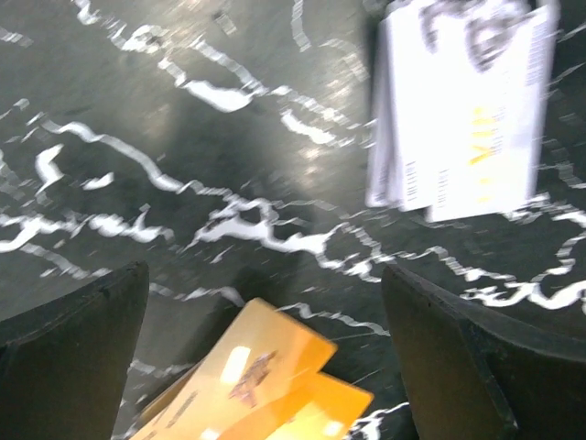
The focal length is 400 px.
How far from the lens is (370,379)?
0.759 ft

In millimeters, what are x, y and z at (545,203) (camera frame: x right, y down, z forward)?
(139, -9, 226)

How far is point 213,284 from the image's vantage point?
191mm

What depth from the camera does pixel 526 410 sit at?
6.8 cm

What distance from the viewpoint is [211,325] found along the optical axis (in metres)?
0.197

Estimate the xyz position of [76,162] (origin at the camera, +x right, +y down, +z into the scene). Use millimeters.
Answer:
(-91, -24, 160)

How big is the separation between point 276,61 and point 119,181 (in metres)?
0.085

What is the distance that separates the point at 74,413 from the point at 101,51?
0.131 metres

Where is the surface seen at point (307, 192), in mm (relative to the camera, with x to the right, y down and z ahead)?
(6, -13, 190)

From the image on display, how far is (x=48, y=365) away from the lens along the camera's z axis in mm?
80

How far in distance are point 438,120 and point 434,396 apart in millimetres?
120

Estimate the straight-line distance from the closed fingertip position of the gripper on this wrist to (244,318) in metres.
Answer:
0.046

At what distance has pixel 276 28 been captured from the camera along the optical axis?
0.546 feet

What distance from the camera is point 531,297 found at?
244mm

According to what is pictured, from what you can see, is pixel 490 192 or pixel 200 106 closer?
pixel 200 106

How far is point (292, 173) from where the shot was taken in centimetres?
18.6

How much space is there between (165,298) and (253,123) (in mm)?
92

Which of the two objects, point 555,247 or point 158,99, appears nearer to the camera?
point 158,99

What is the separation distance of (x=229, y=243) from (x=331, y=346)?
7.4cm

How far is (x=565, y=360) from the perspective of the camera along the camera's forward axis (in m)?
0.061

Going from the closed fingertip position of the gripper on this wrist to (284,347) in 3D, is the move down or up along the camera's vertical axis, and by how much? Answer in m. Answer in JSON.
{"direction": "down", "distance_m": 0.044}

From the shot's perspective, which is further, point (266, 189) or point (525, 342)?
point (266, 189)

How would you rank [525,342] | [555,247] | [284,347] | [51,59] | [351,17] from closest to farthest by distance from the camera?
[525,342], [51,59], [351,17], [284,347], [555,247]

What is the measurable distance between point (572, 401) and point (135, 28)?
0.566 feet

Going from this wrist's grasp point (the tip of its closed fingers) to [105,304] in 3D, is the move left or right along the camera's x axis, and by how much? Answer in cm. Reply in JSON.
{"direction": "left", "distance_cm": 4.1}

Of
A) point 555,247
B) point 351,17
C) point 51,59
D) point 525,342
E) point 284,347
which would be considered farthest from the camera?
point 555,247

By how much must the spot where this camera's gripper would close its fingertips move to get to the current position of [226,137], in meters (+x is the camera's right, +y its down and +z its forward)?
(-0.018, -0.055, 0.025)
